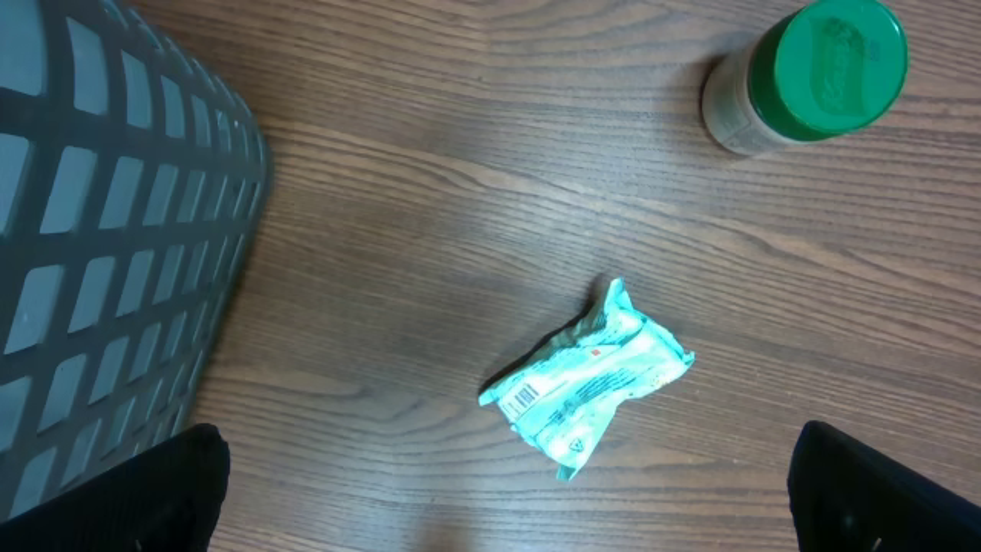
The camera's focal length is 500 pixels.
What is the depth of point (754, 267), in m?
0.334
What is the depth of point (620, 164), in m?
0.325
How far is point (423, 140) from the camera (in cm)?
32.2
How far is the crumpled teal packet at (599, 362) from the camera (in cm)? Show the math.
Real size: about 11.3 cm
Edges: (521, 437), (648, 317)
Apparent size = sqrt((648 - 521)^2 + (437 - 317)^2) = 175 px
Depth = focal length * real size / apparent size = 500 * 11.3 / 175 = 32.3 cm
